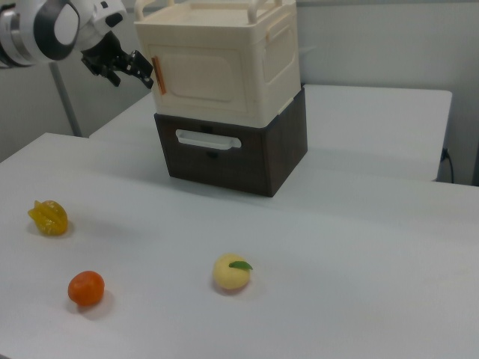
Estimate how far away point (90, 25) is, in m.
0.843
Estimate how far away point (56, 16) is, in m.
0.742
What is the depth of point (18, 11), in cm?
73.7
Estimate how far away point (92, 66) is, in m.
0.997
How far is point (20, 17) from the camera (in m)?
0.734
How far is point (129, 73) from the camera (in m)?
0.968
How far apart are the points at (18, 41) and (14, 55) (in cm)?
3.4
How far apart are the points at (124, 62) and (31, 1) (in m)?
0.238
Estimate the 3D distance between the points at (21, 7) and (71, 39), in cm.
8.6
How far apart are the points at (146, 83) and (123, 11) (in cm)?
17.7
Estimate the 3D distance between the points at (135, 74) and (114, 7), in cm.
15.2
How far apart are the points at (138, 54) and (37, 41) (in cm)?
23.6
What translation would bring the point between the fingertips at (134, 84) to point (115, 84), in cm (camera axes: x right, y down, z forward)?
-4.5, 0.0, 0.8
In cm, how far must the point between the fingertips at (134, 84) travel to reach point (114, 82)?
4.6
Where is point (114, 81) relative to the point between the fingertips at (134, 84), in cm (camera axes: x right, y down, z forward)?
-4.6, -0.6, 0.4
